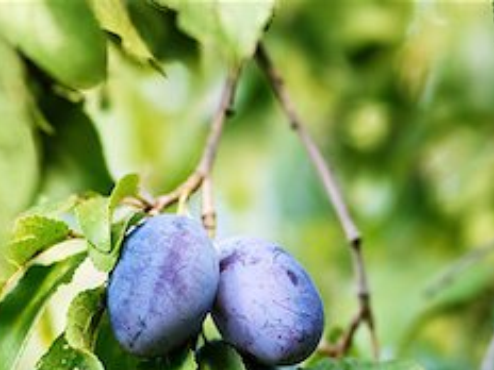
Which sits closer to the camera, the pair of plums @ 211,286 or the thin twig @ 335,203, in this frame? pair of plums
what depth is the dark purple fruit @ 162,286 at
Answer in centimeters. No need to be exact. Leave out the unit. 57
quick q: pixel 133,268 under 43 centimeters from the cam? no
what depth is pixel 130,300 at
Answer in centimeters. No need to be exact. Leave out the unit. 57
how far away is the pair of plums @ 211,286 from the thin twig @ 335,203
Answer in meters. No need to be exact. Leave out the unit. 0.12
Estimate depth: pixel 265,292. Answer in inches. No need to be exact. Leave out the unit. 23
